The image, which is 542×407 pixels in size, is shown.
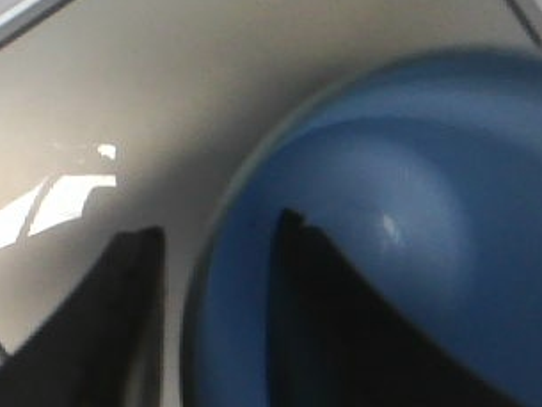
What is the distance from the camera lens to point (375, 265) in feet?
0.565

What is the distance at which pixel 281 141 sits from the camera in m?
0.165

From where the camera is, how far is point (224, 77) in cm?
18.6

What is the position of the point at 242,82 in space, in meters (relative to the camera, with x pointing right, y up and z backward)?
(-0.006, 0.026, -0.186)

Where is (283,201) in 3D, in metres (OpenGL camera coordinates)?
(0.002, 0.000, -0.165)

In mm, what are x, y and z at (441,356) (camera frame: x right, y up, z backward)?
(17, -15, -90)

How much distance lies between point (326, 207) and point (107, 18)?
0.062 meters

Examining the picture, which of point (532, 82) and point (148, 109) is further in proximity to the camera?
point (148, 109)

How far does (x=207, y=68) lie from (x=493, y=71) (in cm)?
7.9

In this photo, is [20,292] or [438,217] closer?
[438,217]

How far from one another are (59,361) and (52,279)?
10.7 centimetres

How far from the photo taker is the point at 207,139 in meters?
0.188

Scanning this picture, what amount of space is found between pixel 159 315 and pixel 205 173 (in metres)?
0.079

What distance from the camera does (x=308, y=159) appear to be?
0.165 metres

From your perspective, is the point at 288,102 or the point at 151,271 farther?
the point at 288,102

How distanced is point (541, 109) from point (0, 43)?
11.3 centimetres

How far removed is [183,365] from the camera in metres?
0.151

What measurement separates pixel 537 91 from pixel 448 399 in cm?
5.6

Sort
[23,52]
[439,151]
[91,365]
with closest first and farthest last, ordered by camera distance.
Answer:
[91,365] < [439,151] < [23,52]

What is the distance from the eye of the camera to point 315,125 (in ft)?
0.530

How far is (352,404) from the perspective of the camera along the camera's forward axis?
0.274 ft

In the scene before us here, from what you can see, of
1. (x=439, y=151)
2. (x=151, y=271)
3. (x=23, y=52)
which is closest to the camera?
(x=151, y=271)

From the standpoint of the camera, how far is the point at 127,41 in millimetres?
184
